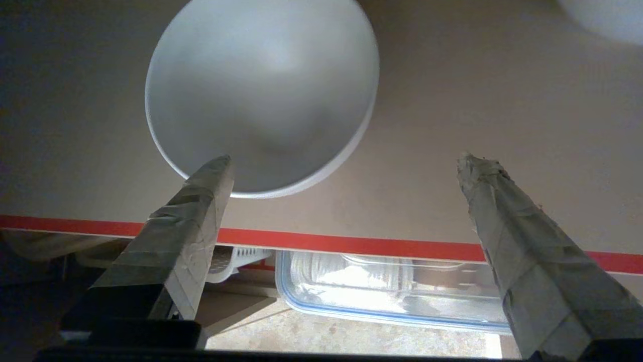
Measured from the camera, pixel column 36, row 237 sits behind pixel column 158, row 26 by 4.3 inches.
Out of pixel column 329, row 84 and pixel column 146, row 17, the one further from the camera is pixel column 146, row 17.
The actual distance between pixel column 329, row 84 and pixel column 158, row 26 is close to 5.8 inches.
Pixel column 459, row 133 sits 7.6 inches from the camera.
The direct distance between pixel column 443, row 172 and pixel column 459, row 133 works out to 1.0 inches.
